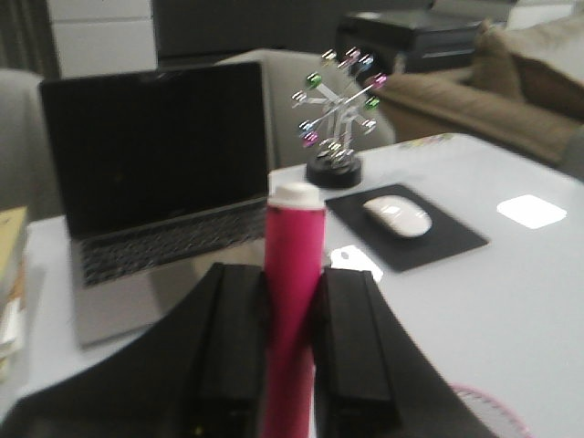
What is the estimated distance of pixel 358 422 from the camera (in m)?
0.072

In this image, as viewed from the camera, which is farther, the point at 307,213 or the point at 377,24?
the point at 377,24

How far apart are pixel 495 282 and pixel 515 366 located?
0.429ft

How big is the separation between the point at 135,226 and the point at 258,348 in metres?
0.598

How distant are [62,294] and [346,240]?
0.365m

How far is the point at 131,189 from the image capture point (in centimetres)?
63.0

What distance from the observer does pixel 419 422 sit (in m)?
0.066

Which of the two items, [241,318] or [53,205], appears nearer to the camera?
[241,318]

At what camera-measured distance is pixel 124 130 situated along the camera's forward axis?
1.978 feet

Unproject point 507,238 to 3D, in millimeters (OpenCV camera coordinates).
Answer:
(304, 56, 637)

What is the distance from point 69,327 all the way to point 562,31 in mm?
2006

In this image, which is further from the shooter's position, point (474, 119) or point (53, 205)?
point (474, 119)

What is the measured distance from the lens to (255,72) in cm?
66.4

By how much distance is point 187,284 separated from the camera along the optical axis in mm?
530

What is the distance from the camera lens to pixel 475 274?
1.858ft

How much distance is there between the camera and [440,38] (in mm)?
1866

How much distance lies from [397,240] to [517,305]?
169mm

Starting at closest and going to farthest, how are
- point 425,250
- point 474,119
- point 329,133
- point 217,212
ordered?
point 425,250
point 217,212
point 329,133
point 474,119

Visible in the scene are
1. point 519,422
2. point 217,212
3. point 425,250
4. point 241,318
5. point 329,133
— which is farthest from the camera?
point 329,133

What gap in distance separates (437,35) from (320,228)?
6.449 ft

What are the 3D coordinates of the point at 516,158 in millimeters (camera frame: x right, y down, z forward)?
(440, -79, 885)

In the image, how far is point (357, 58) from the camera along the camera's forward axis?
28.13 inches

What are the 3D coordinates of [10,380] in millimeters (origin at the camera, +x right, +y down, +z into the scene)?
(-264, 170, 421)
